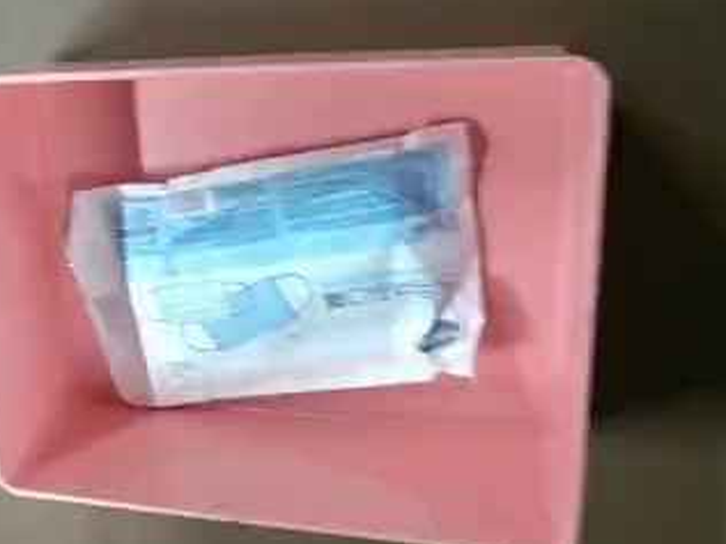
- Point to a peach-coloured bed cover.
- not in frame
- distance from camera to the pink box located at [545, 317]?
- 497 mm
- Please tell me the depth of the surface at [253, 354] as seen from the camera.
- 524 mm
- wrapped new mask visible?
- yes
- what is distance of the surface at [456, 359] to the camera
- 503 mm
